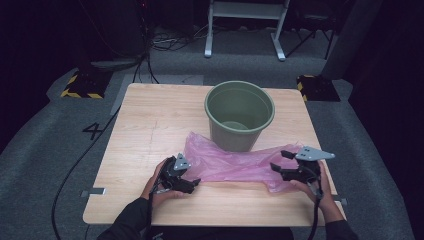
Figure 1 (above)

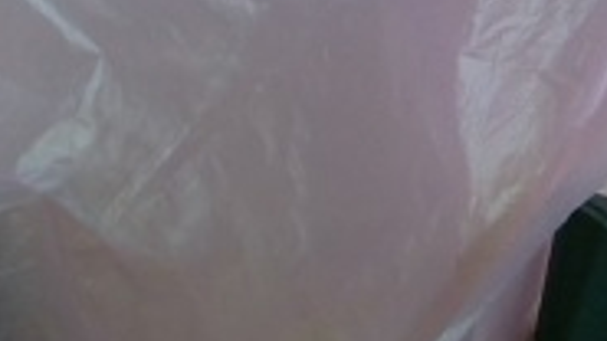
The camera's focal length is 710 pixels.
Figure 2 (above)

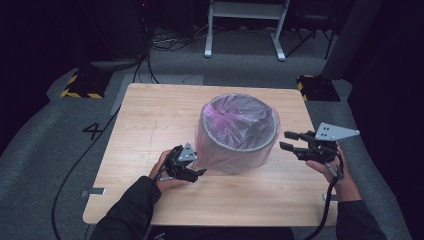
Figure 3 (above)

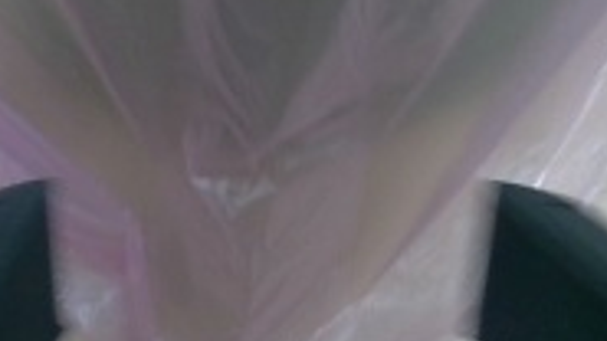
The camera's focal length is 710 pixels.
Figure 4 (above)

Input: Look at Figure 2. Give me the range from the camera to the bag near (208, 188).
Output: Approx. 97 mm.
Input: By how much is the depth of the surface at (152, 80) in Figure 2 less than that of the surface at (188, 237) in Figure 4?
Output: 28 mm.
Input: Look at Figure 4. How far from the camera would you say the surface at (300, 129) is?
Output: Approx. 153 mm.
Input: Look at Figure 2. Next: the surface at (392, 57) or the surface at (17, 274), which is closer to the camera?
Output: The surface at (17, 274).
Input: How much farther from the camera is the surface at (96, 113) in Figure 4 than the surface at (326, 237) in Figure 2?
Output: 60 mm.
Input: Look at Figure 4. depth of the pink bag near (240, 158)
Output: Approx. 147 mm.
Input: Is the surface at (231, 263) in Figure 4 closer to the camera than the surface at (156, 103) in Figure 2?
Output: No.
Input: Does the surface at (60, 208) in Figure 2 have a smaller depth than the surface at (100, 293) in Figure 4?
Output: Yes.
